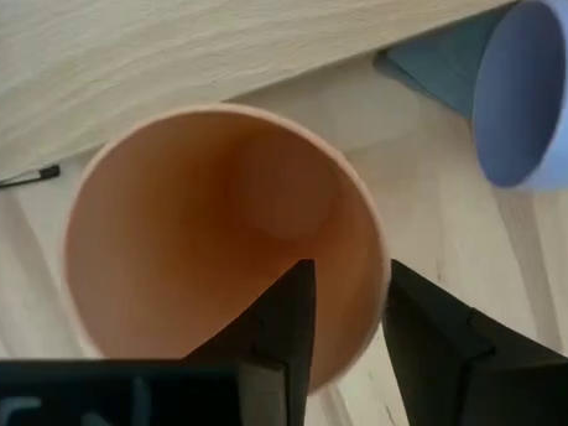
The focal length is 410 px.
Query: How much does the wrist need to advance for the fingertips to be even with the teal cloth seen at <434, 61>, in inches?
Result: The teal cloth seen at <434, 61> is 4.5 inches ahead.
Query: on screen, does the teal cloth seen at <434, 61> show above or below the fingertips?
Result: In the 2D image, the teal cloth seen at <434, 61> is above the fingertips.
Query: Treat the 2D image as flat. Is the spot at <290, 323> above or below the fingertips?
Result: The spot at <290, 323> appears below the fingertips in the 2D image.
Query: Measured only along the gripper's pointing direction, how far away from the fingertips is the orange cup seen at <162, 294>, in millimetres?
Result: The orange cup seen at <162, 294> is 9 millimetres ahead.
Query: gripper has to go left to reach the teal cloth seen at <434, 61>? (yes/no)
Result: no
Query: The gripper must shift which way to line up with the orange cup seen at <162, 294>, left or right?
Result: That's left.
